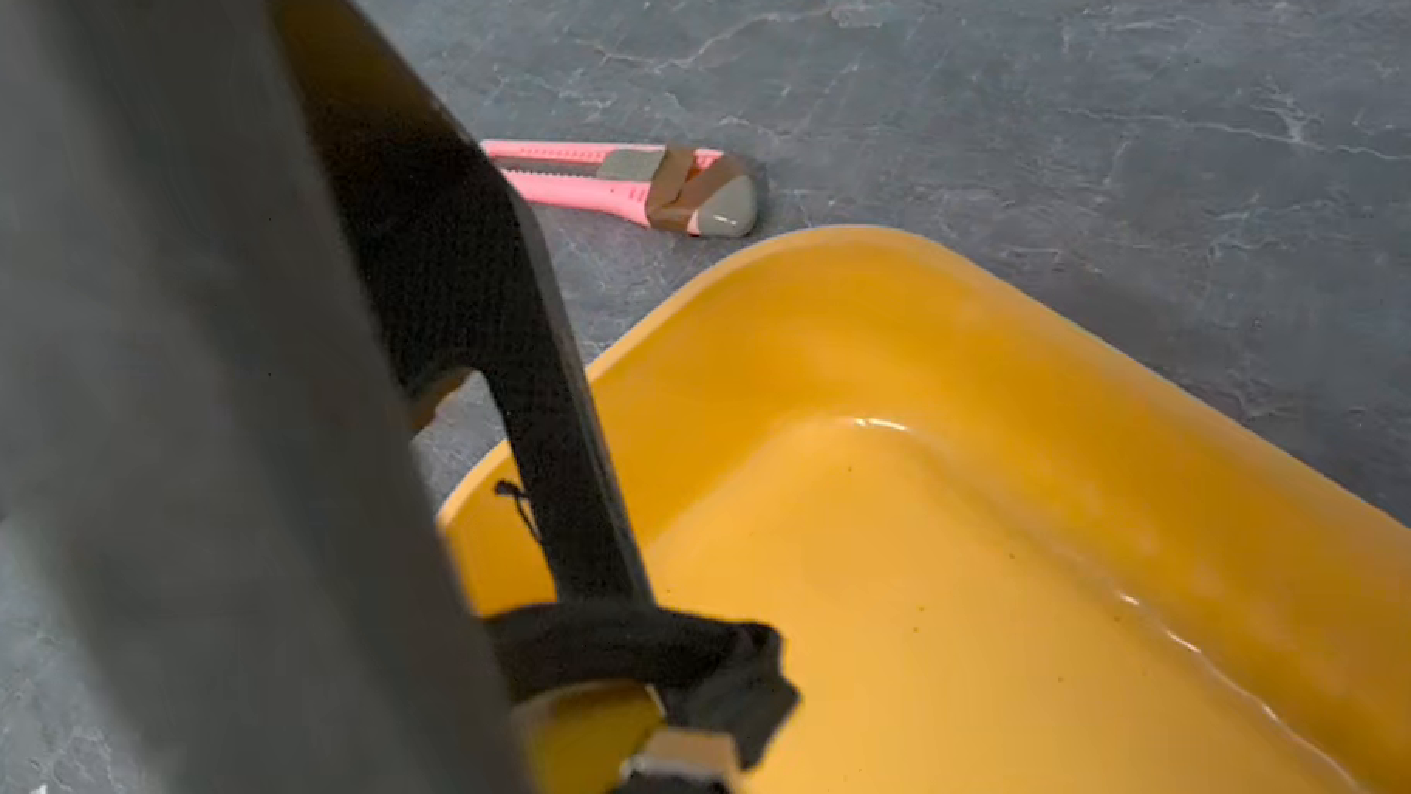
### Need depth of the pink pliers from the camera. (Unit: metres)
Approximately 0.390 meters.

